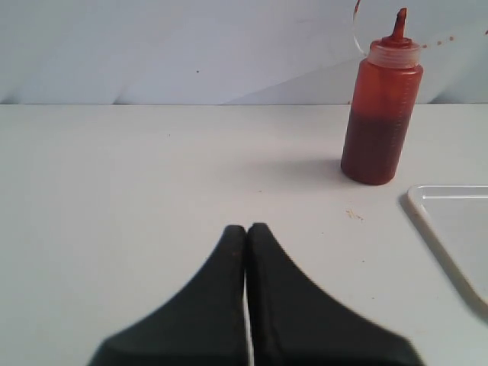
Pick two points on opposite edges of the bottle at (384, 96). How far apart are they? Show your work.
Physical span ≈ 6.9 cm
Edges: (355, 88), (414, 104)
Span in the image = √((414 - 355)² + (104 - 88)²) = 61 px
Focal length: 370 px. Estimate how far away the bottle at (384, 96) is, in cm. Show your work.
Distance = focal length · physical span / span in the image = 370 · 6.9 / 61 = 41.9 cm
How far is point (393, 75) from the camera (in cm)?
41.2
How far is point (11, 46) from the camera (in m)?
0.595
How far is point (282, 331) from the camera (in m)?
0.062
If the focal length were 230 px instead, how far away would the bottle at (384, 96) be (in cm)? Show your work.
Distance = focal length · physical span / span in the image = 230 · 6.9 / 61 = 26.0 cm
